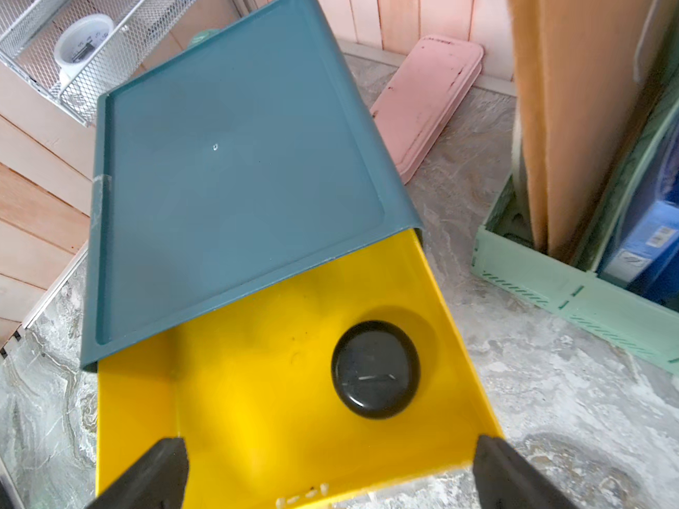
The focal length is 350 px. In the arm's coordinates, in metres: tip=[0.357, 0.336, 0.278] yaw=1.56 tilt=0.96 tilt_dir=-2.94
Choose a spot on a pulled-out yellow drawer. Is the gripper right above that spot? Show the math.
Pulled-out yellow drawer: pixel (253, 391)
Spot straight below the gripper: (389, 449)
Gap right in the picture ≈ -0.082 m
Gap up in the picture ≈ 0.028 m
Picture right, in the arm's axes = (cos(yaw), sin(yaw)) = (cos(1.56), sin(1.56)) = (0.011, 1.000)
Picture up, in the arm's axes = (-sin(yaw), cos(yaw)) = (-1.000, 0.011)
Move = gap right × picture right + gap up × picture up = -0.082 × (0.011, 1.000) + 0.028 × (-1.000, 0.011) = (-0.029, -0.082) m
Goal = tip + move = (0.357, 0.336) + (-0.029, -0.082) = (0.328, 0.254) m
Distance to move = √((-0.029)² + (-0.082)²) = 0.087 m
Lined up (within 0.02 m)? 0.087 ≥ 0.02, so no
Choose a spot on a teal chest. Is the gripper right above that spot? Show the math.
Teal chest: pixel (231, 166)
Spot straight below the gripper: (389, 449)
Gap right in the picture ≈ -0.074 m
Gap up in the picture ≈ 0.137 m
Picture right, in the arm's axes = (cos(yaw), sin(yaw)) = (cos(1.56), sin(1.56)) = (0.011, 1.000)
Picture up, in the arm's axes = (-sin(yaw), cos(yaw)) = (-1.000, 0.011)
Move = gap right × picture right + gap up × picture up = -0.074 × (0.011, 1.000) + 0.137 × (-1.000, 0.011) = (-0.138, -0.072) m
Goal = tip + move = (0.357, 0.336) + (-0.138, -0.072) = (0.219, 0.264) m
Distance to move = √((-0.138)² + (-0.072)²) = 0.156 m
Lined up (within 0.02 m)? 0.156 ≥ 0.02, so no
